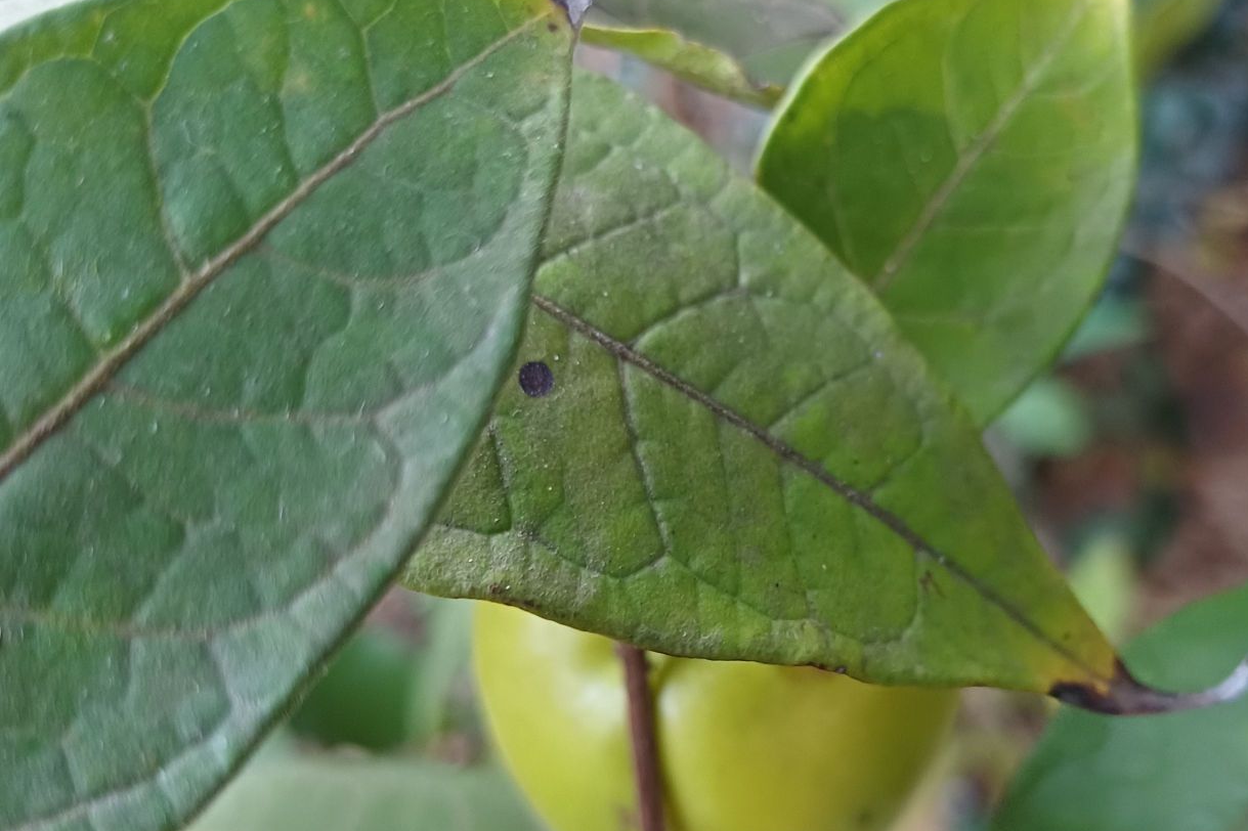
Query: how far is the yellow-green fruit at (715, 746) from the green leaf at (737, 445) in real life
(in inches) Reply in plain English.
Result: The yellow-green fruit at (715, 746) lies at a distance from the green leaf at (737, 445) of about 1.9 inches.
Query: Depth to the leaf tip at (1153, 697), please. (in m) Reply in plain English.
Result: Along the camera's viewing axis, the leaf tip at (1153, 697) is 0.147 meters out.
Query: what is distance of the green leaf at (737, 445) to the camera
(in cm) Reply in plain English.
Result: In this image, the depth of the green leaf at (737, 445) is roughly 13.3 centimeters.
